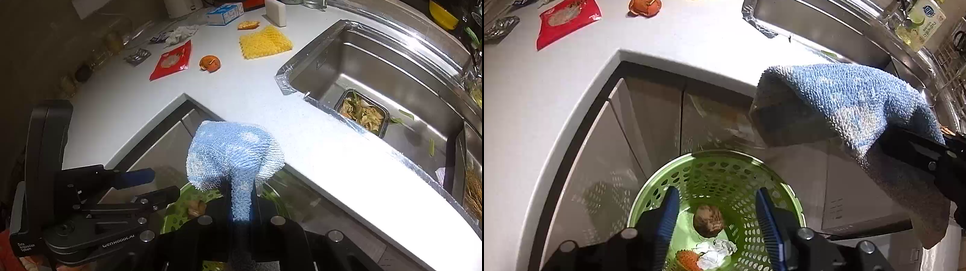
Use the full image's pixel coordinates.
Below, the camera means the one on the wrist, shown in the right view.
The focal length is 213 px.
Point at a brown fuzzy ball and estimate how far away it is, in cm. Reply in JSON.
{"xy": [708, 220], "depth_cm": 49.8}
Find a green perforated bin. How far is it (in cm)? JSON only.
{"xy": [720, 167], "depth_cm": 36.2}
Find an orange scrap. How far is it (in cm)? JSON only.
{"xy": [688, 260], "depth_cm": 44.7}
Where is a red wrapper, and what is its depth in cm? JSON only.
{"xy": [567, 15], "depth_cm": 19.5}
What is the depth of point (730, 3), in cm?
25.3
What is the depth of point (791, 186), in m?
0.425
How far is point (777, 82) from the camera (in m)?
0.120
